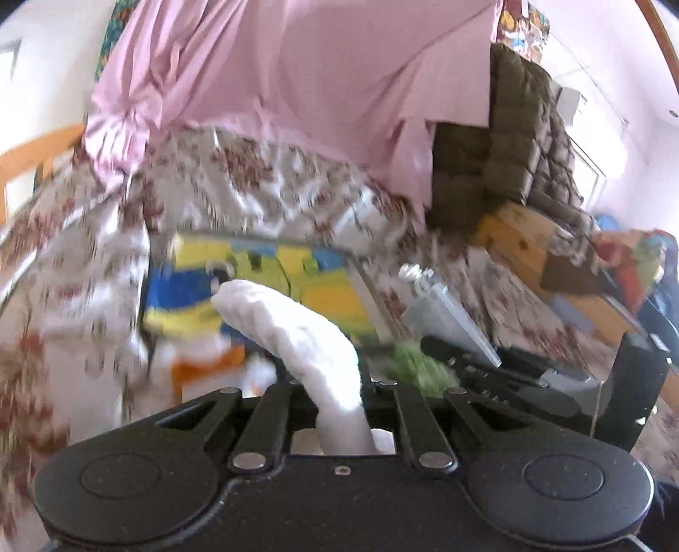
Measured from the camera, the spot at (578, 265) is 556 mm away.
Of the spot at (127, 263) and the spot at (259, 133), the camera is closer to the spot at (127, 263).
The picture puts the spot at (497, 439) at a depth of 64 mm.
